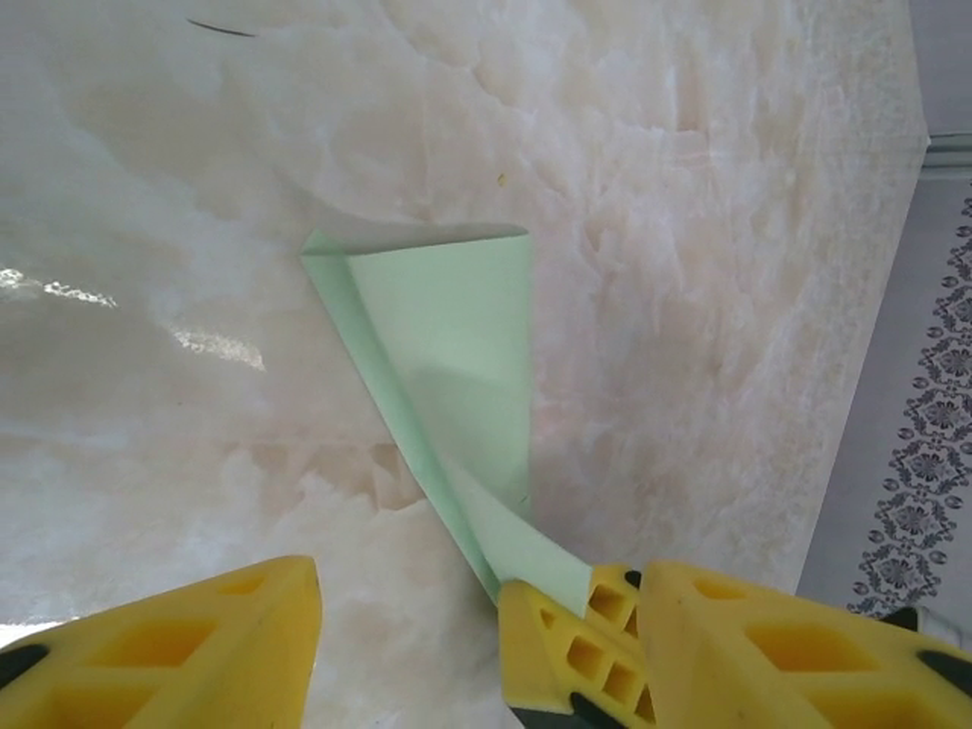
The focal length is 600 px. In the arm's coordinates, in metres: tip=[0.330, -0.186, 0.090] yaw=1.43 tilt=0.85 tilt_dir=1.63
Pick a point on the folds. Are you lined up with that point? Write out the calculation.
Folds: at (457, 350)
Spot straight below the gripper: (242, 447)
Gap right in the image ≈ 0.071 m
Gap up in the image ≈ 0.011 m
Image right, in the arm's axes = (cos(yaw), sin(yaw)) = (cos(1.43), sin(1.43)) = (0.140, 0.990)
Image up, in the arm's axes = (-sin(yaw), cos(yaw)) = (-0.990, 0.140)
Move = gap right × image right + gap up × image up = 0.071 × (0.140, 0.990) + 0.011 × (-0.990, 0.140) = (-0.001, 0.072) m
Target = tip + move = (0.330, -0.186) + (-0.001, 0.072) = (0.329, -0.114) m
Length of the move = √((-0.001)² + 0.072²) = 0.072 m
Lined up (within 0.02 m)? 0.072 ≥ 0.02, so no
